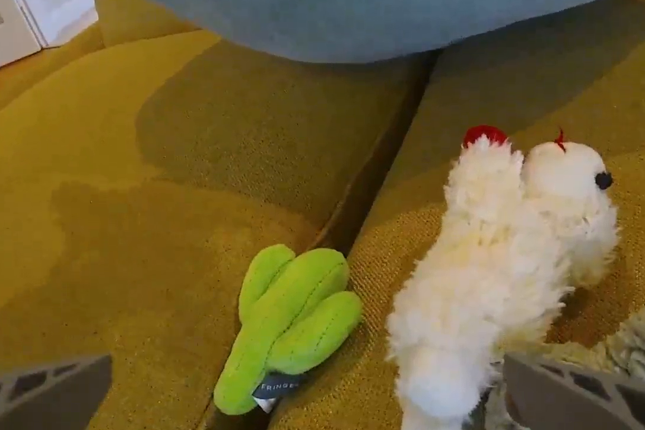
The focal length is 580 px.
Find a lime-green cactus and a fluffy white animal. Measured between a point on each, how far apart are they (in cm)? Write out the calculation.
Lime-green cactus: pixel (298, 312), depth ≈ 30.9 cm
Fluffy white animal: pixel (531, 223), depth ≈ 24.1 cm
Gap in the image plane ≈ 11.1 cm
Depth gap = 30.9 − 24.1 = 6.8 cm
Total distance = √(gap in the image plane² + depth gap²) = √(11.1² + 6.8²) = 13.0 cm
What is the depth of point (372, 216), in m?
0.38
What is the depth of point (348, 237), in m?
0.42
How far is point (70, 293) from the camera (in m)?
0.37
